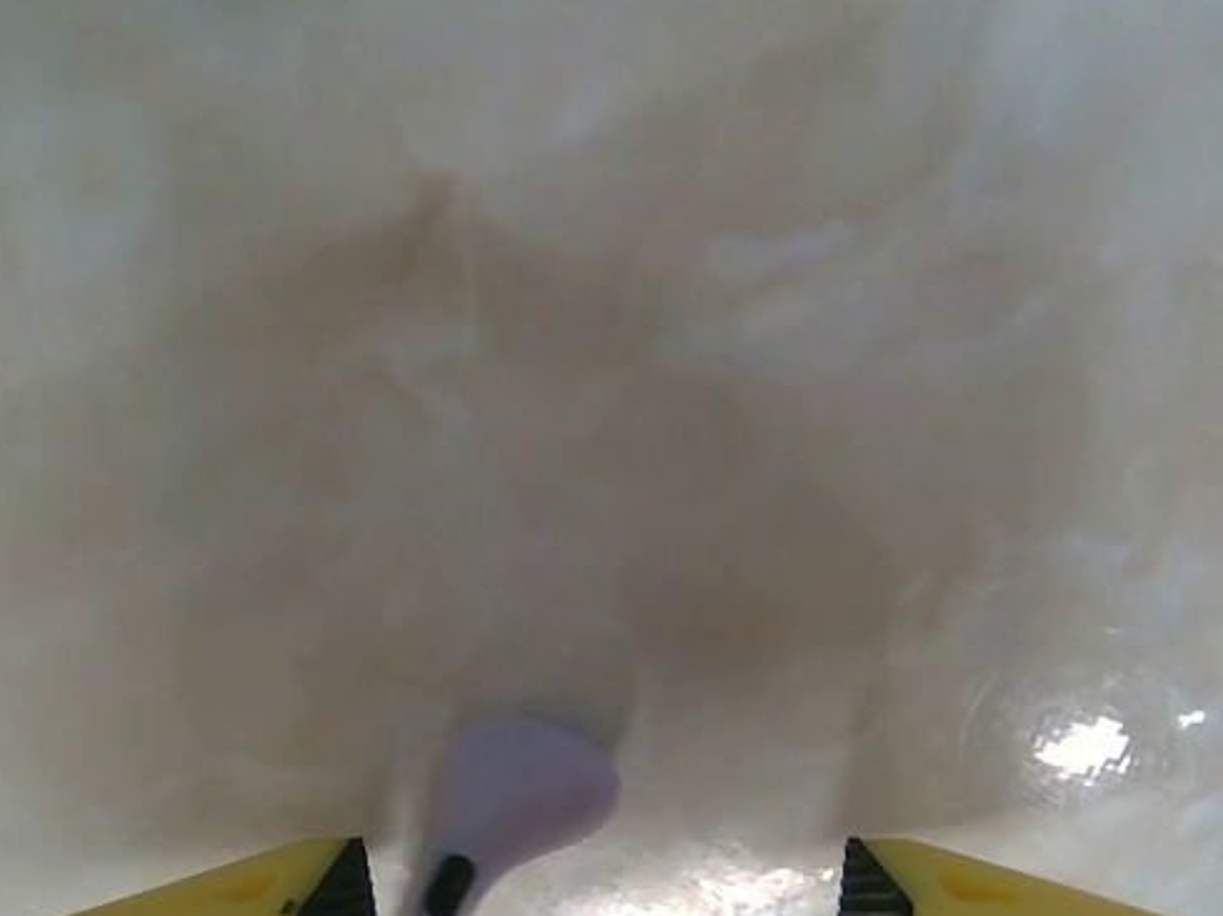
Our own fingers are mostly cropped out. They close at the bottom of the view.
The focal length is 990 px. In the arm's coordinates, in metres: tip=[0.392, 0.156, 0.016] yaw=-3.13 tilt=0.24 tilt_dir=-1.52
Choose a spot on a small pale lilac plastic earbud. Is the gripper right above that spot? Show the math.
Small pale lilac plastic earbud: at (528, 787)
Where the gripper would land: (609, 843)
Error right in the image ≈ -0.009 m
Error up in the image ≈ 0.008 m
Image right, in the arm's axes = (cos(yaw), sin(yaw)) = (cos(-3.13), sin(-3.13)) = (-1.000, -0.012)
Image up, in the arm's axes = (-sin(yaw), cos(yaw)) = (0.012, -1.000)
Move = error right · image right + error up · image up = -0.009 · (-1.000, -0.012) + 0.008 · (0.012, -1.000) = (0.009, -0.008) m
New position = tip + move = (0.392, 0.156) + (0.009, -0.008) = (0.401, 0.148) m
Distance to move = √(0.009² + (-0.008)²) = 0.012 m
Lined up (within 0.02 m)? 0.012 < 0.02, so yes
